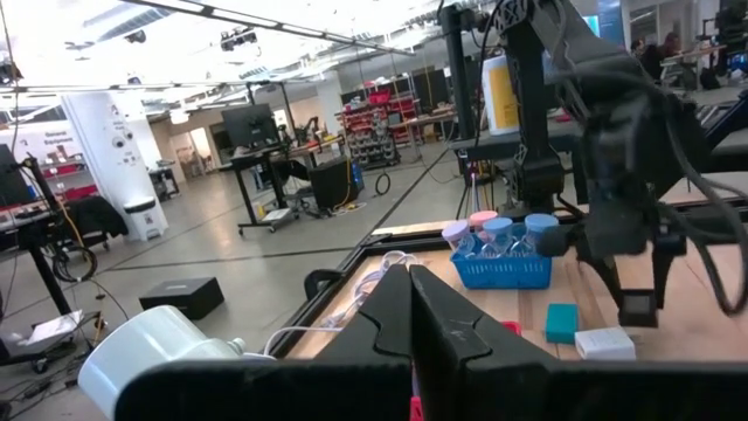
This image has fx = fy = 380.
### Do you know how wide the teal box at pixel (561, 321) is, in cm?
Approximately 3.4 cm.

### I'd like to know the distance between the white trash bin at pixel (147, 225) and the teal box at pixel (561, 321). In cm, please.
Approximately 544.0 cm.

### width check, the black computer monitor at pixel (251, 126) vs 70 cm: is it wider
no

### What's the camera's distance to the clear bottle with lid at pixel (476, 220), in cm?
About 60.2 cm.

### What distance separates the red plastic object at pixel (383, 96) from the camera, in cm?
Looks like 519.8 cm.

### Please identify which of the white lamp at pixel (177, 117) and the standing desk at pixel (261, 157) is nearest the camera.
The standing desk is in front.

